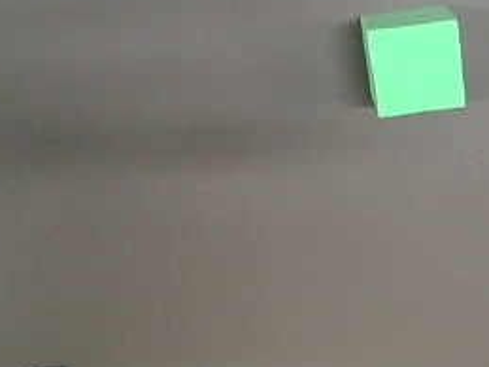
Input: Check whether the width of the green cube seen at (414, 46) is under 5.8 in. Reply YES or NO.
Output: YES
